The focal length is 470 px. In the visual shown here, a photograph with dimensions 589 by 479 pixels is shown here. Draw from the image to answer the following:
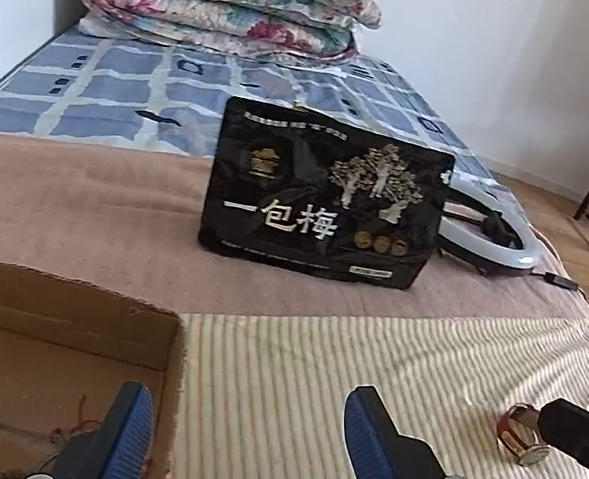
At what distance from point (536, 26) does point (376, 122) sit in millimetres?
1203

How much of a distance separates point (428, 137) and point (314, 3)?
42.0 cm

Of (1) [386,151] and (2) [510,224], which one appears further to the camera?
(2) [510,224]

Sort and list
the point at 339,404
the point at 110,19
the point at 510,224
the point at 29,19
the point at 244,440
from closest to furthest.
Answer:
the point at 244,440, the point at 339,404, the point at 510,224, the point at 29,19, the point at 110,19

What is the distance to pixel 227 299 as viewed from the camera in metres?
0.415

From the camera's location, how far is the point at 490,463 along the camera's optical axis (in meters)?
0.345

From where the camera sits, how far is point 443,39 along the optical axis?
5.321 feet

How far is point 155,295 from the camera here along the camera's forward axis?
39.2cm

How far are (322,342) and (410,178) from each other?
0.603ft

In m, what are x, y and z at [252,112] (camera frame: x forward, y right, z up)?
(0.422, -0.037, 0.116)

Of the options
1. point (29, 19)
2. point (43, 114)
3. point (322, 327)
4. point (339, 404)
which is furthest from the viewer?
point (29, 19)

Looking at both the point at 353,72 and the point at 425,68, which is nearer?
the point at 353,72

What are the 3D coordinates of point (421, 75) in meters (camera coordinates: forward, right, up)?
(1.703, 0.493, 0.627)

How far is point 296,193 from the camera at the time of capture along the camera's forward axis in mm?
449

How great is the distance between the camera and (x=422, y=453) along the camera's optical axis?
86mm

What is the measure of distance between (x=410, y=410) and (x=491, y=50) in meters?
1.713

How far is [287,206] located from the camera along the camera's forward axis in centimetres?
45.2

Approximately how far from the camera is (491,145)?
6.321 feet

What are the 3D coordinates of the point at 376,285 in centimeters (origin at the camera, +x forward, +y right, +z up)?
(50.0, 8.8, -4.8)

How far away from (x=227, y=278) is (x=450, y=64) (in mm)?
1586

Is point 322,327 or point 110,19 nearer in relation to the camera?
point 322,327

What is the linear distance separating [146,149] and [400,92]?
0.924 m

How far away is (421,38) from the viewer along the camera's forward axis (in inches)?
63.57
